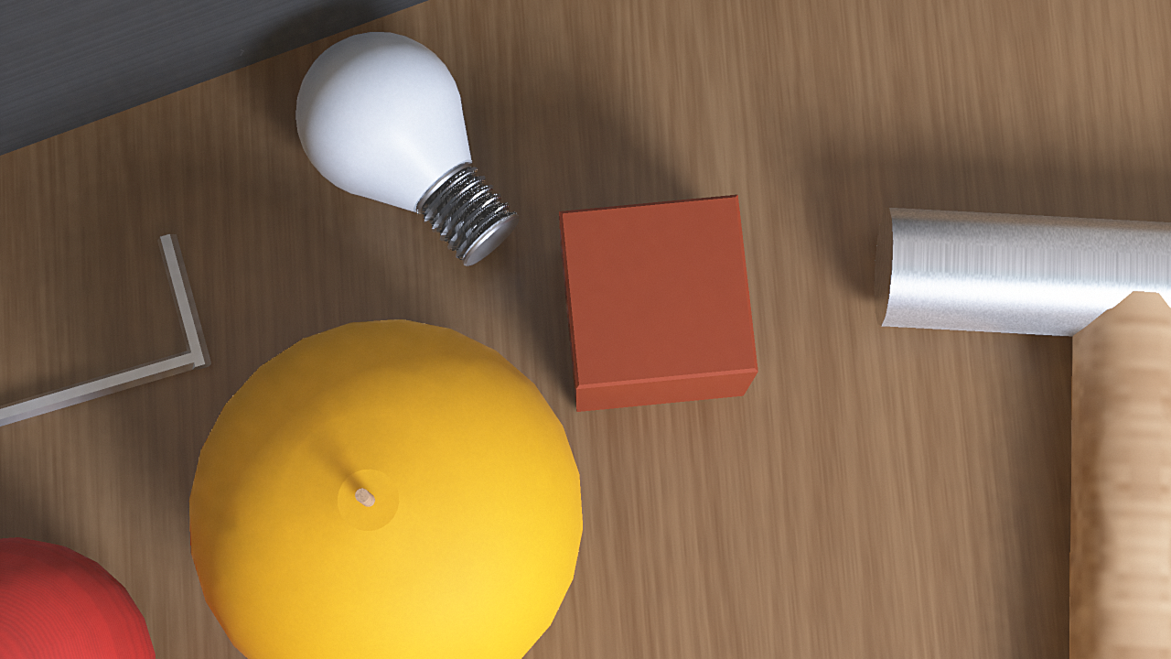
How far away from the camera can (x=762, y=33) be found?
0.45 meters

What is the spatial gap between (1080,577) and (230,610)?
0.589 feet

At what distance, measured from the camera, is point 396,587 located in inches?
13.95

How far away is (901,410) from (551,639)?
0.10 metres

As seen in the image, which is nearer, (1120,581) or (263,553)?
(263,553)

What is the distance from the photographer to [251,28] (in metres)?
0.42

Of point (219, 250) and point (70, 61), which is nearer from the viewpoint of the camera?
point (70, 61)

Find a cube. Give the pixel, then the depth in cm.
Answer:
(657, 303), 39.8 cm

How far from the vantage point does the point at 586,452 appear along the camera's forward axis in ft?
1.41

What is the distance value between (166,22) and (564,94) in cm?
9.4

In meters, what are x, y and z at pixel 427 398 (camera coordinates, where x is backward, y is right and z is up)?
(-0.363, -0.030, -0.013)

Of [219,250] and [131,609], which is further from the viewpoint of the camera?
[219,250]

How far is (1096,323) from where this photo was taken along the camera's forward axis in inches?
16.32

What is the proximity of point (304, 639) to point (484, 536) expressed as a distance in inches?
1.55

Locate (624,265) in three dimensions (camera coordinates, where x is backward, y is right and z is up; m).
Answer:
(-0.399, 0.008, 0.013)

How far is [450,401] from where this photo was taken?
364mm

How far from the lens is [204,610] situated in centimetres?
42.4

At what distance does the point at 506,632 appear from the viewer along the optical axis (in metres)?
0.37
